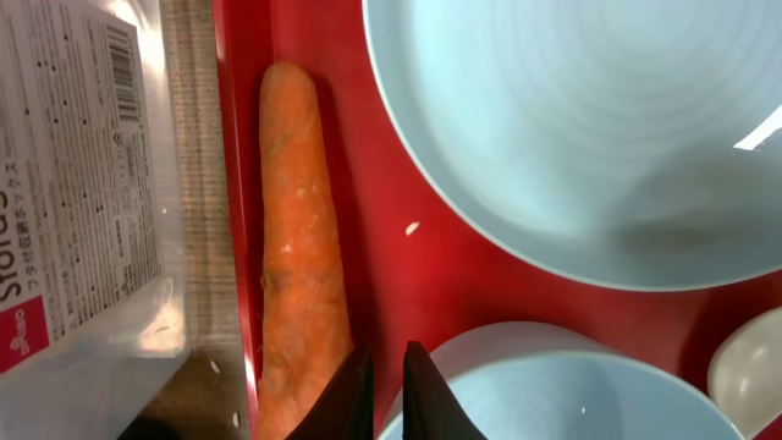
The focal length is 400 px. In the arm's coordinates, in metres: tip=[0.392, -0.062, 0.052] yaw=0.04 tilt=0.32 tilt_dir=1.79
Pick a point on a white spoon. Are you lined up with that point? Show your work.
White spoon: pixel (745, 368)
Going straight down, the gripper lands at: (398, 287)
Gap right in the picture ≈ 0.126 m
Gap up in the picture ≈ -0.025 m
Picture right, in the arm's axes = (cos(yaw), sin(yaw)) = (cos(0.04), sin(0.04)) = (0.999, 0.040)
Picture up, in the arm's axes = (-sin(yaw), cos(yaw)) = (-0.040, 0.999)
Move = gap right × picture right + gap up × picture up = 0.126 × (0.999, 0.040) + (-0.025) × (-0.040, 0.999) = (0.127, -0.020) m
New position = tip + move = (0.392, -0.062) + (0.127, -0.020) = (0.519, -0.082) m
Distance to move = √(0.127² + (-0.020)²) = 0.129 m
Lined up (within 0.02 m)? 0.129 ≥ 0.02, so no
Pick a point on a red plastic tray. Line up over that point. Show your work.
Red plastic tray: pixel (435, 285)
Going straight down, the gripper lands at: (398, 287)
Gap right in the picture ≈ 0.014 m
Gap up in the picture ≈ 0.000 m
Picture right, in the arm's axes = (cos(yaw), sin(yaw)) = (cos(0.04), sin(0.04)) = (0.999, 0.040)
Picture up, in the arm's axes = (-sin(yaw), cos(yaw)) = (-0.040, 0.999)
Move = gap right × picture right + gap up × picture up = 0.014 × (0.999, 0.040) + 0.000 × (-0.040, 0.999) = (0.014, 0.001) m
New position = tip + move = (0.392, -0.062) + (0.014, 0.001) = (0.406, -0.061) m
Distance to move = √(0.014² + 0.001²) = 0.014 m
Lined up before moving (within 0.02 m)? 0.014 < 0.02, so yes
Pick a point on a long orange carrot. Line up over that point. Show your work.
Long orange carrot: pixel (308, 346)
Going straight down, the gripper lands at: (398, 287)
Gap right in the picture ≈ -0.027 m
Gap up in the picture ≈ -0.010 m
Picture right, in the arm's axes = (cos(yaw), sin(yaw)) = (cos(0.04), sin(0.04)) = (0.999, 0.040)
Picture up, in the arm's axes = (-sin(yaw), cos(yaw)) = (-0.040, 0.999)
Move = gap right × picture right + gap up × picture up = -0.027 × (0.999, 0.040) + (-0.010) × (-0.040, 0.999) = (-0.027, -0.011) m
New position = tip + move = (0.392, -0.062) + (-0.027, -0.011) = (0.365, -0.073) m
Distance to move = √((-0.027)² + (-0.011)²) = 0.029 m
Lined up before moving (within 0.02 m)? 0.029 ≥ 0.02, so no
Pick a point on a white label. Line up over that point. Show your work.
White label: pixel (77, 199)
Going straight down, the gripper lands at: (398, 287)
Gap right in the picture ≈ -0.076 m
Gap up in the picture ≈ 0.038 m
Picture right, in the arm's axes = (cos(yaw), sin(yaw)) = (cos(0.04), sin(0.04)) = (0.999, 0.040)
Picture up, in the arm's axes = (-sin(yaw), cos(yaw)) = (-0.040, 0.999)
Move = gap right × picture right + gap up × picture up = -0.076 × (0.999, 0.040) + 0.038 × (-0.040, 0.999) = (-0.077, 0.035) m
New position = tip + move = (0.392, -0.062) + (-0.077, 0.035) = (0.315, -0.027) m
Distance to move = √((-0.077)² + 0.035²) = 0.085 m
Lined up before moving (within 0.02 m)? 0.085 ≥ 0.02, so no
